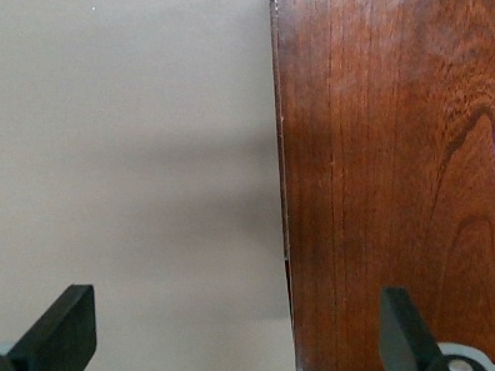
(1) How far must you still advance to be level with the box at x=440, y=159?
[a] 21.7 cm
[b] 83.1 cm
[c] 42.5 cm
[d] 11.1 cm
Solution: [a]
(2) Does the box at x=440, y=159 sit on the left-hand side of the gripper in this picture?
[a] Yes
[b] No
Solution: [b]
